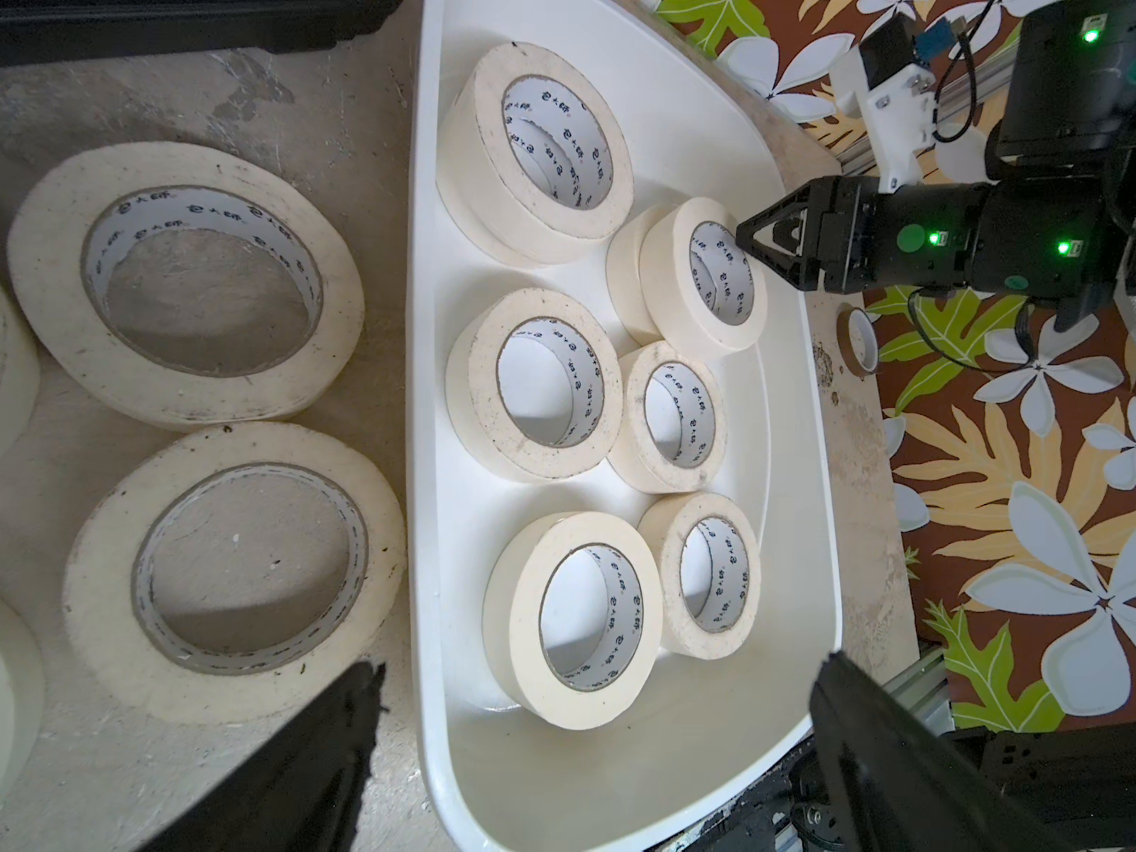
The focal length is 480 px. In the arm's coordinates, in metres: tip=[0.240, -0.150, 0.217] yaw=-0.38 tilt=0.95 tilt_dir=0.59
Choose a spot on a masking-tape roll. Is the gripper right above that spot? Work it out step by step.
Masking-tape roll: pixel (194, 684)
Spot straight below the gripper: (419, 626)
Error right in the image ≈ -0.065 m
Error up in the image ≈ -0.021 m
Image right, in the arm's axes = (cos(yaw), sin(yaw)) = (cos(-0.38), sin(-0.38)) = (0.929, -0.371)
Image up, in the arm's axes = (-sin(yaw), cos(yaw)) = (0.371, 0.929)
Move = error right × image right + error up × image up = -0.065 × (0.929, -0.371) + (-0.021) × (0.371, 0.929) = (-0.068, 0.005) m
Goal = tip + move = (0.240, -0.150) + (-0.068, 0.005) = (0.172, -0.145) m
Distance to move = √((-0.068)² + 0.005²) = 0.068 m
Lined up (within 0.02 m)? 0.068 ≥ 0.02, so no
